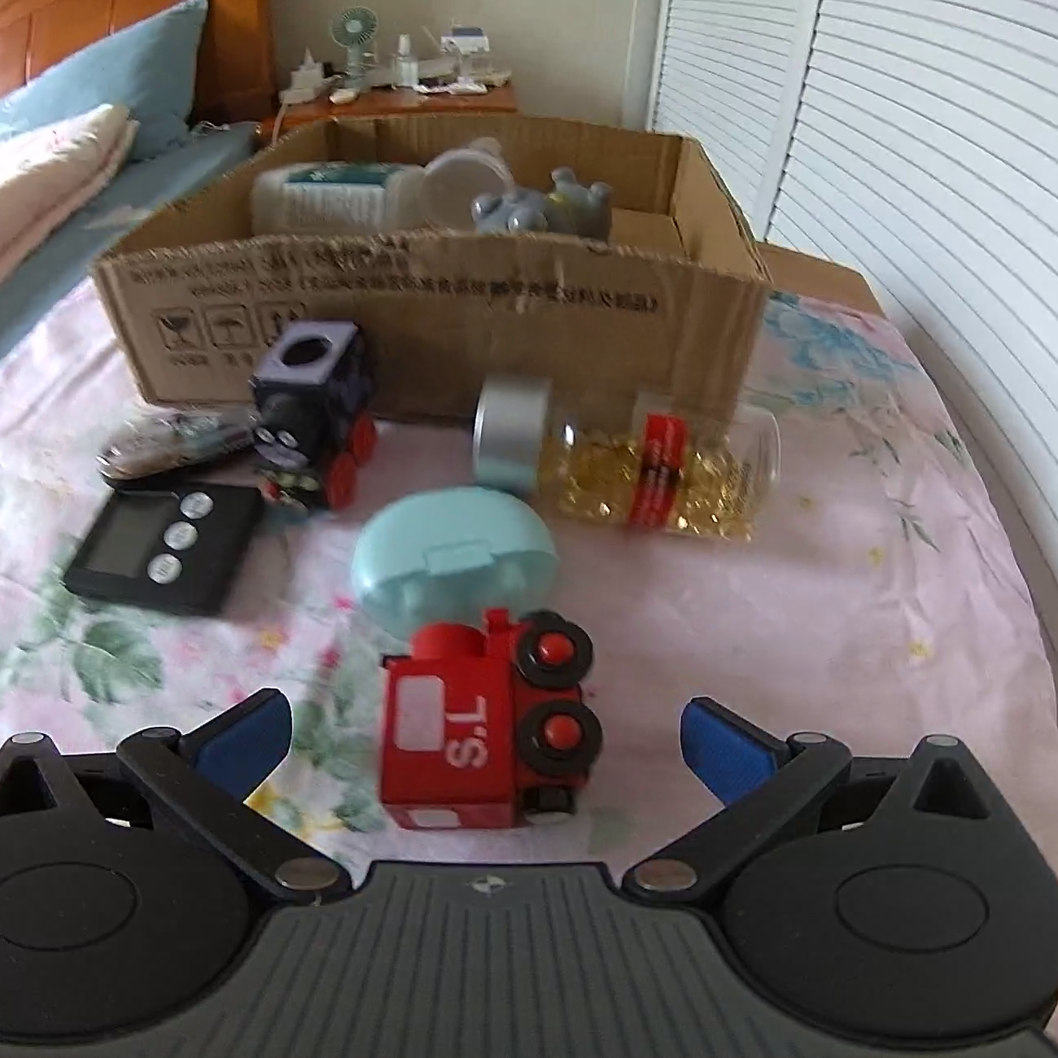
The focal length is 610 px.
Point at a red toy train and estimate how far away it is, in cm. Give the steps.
Position in the image: (492, 740)
Endpoints: (384, 719), (597, 719)
Span in pixels = 597 - 384 = 213 px
Real span ≈ 4.8 cm
Distance = focal length × real span / span in pixels = 610 × 4.8 / 213 = 13.7 cm
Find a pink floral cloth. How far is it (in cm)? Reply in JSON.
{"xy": [872, 615], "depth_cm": 17.7}
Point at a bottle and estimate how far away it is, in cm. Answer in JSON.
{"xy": [673, 472], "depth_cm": 16.9}
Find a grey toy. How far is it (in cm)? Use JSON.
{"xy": [570, 211], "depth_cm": 25.4}
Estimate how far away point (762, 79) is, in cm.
58.1
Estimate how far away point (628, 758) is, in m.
0.153
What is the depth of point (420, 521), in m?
0.175
